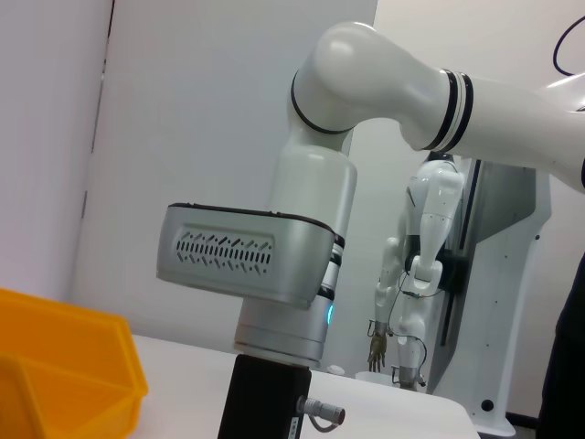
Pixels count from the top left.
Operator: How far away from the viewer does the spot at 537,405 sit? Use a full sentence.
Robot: The distance from the camera to the spot at 537,405 is 2.89m.
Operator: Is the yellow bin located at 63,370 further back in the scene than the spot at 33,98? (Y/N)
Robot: N
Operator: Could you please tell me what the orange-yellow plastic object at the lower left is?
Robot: It is an open plastic bin.
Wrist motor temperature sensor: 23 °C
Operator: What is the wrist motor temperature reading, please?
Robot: 23 °C
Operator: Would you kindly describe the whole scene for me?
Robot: A large white robot arm with black bands reaches down over a white table, with an orange-yellow plastic bin at the lower left. Behind it, a white robot with two arms and a brownish hand stands by a pale wall. A dark shape is partly visible at the right edge.
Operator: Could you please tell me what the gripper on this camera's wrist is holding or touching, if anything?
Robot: Nothing that can be seen
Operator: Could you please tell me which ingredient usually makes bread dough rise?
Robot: Yeast
